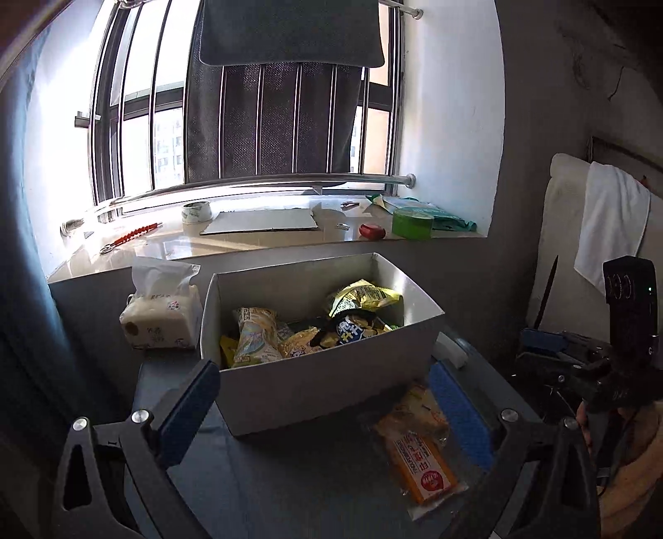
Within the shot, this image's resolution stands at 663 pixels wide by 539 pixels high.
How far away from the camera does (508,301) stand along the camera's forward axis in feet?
2.767

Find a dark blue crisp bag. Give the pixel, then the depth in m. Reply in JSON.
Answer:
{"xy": [352, 328], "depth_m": 0.313}

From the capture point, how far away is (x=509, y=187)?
22.75 inches

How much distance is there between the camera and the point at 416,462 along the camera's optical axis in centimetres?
21.9

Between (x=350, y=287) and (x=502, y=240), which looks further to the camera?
(x=502, y=240)

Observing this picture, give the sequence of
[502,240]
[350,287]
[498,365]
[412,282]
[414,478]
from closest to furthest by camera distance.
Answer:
[414,478] → [412,282] → [350,287] → [502,240] → [498,365]

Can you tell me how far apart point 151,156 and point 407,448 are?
0.988 metres

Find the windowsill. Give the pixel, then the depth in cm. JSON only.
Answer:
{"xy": [265, 245], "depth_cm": 47.7}

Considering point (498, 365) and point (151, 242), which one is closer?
point (151, 242)

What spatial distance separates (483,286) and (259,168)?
0.857 meters

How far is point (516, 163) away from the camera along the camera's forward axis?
0.541m

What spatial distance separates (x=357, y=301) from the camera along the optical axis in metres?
0.387

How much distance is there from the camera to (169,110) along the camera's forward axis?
1.864 ft

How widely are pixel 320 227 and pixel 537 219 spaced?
2.648ft

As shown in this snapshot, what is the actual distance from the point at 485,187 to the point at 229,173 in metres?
0.822

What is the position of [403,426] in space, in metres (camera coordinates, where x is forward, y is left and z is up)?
(0.260, -0.092, -0.165)

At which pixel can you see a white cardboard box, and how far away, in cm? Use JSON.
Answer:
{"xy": [332, 386], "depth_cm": 26.5}

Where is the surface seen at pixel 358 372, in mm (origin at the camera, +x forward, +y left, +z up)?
(272, -36, -95)

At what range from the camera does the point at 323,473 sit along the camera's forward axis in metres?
0.224

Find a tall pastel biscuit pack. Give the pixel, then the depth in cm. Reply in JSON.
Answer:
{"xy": [255, 336], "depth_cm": 29.5}

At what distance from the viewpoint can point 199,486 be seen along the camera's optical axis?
0.614ft

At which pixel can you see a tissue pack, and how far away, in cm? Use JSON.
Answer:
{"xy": [162, 315], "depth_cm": 33.4}

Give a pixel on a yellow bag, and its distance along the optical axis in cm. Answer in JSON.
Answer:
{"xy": [365, 297], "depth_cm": 39.0}
